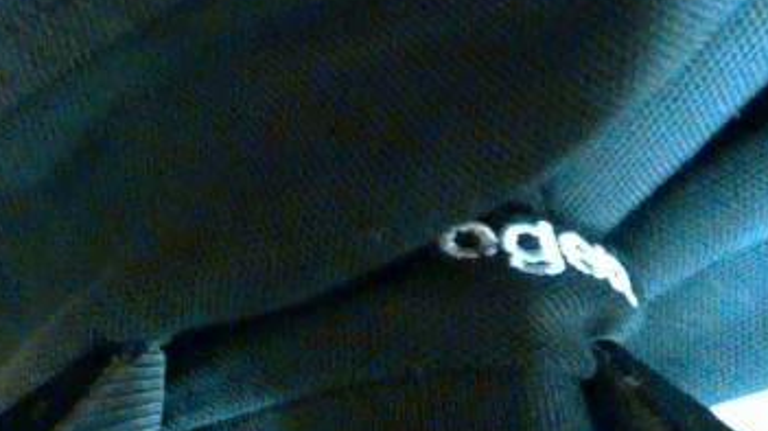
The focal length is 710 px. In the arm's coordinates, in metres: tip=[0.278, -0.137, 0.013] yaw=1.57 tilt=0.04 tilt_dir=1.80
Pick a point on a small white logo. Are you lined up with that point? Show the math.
Small white logo: pixel (541, 252)
Going straight down, the gripper lands at: (365, 367)
Error right in the picture ≈ 0.020 m
Error up in the picture ≈ 0.022 m
Picture right, in the arm's axes = (cos(yaw), sin(yaw)) = (cos(1.57), sin(1.57)) = (0.001, 1.000)
Picture up, in the arm's axes = (-sin(yaw), cos(yaw)) = (-1.000, 0.001)
Move = error right · picture right + error up · picture up = 0.020 · (0.001, 1.000) + 0.022 · (-1.000, 0.001) = (-0.022, 0.020) m
Target = tip + move = (0.278, -0.137) + (-0.022, 0.020) = (0.256, -0.117) m
Length of the move = √((-0.022)² + 0.020²) = 0.030 m
Lined up (within 0.02 m)? 0.030 ≥ 0.02, so no
